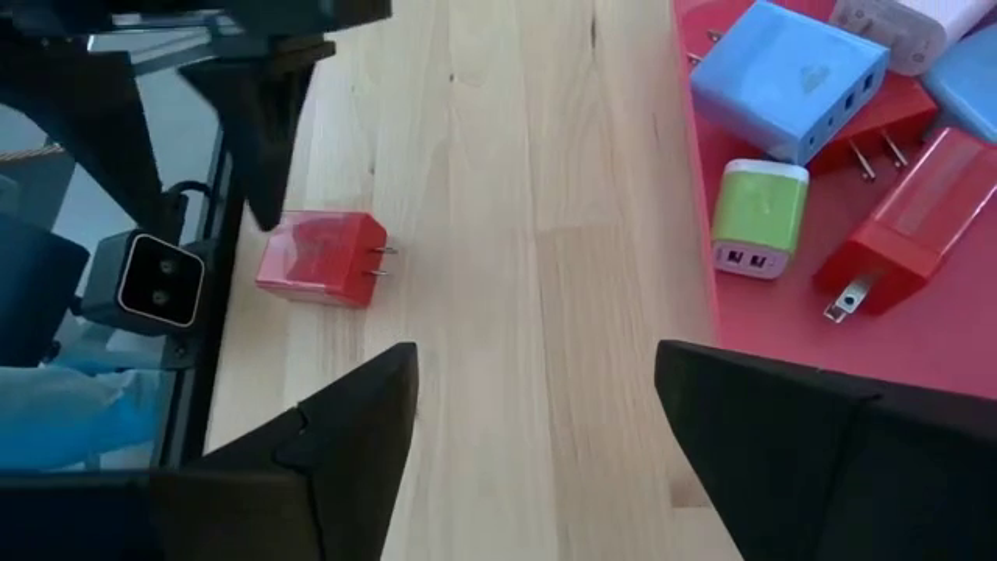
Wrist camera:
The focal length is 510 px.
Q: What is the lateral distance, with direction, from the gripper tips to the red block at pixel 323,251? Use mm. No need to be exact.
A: 100 millimetres left
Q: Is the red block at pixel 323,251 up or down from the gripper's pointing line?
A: down
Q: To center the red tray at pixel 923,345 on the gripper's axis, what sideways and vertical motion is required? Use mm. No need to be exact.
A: 156 millimetres right / 37 millimetres down
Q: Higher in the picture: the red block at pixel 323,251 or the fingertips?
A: the red block at pixel 323,251
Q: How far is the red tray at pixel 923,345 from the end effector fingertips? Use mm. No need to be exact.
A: around 179 millimetres
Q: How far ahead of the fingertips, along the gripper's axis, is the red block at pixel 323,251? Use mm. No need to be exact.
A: around 152 millimetres
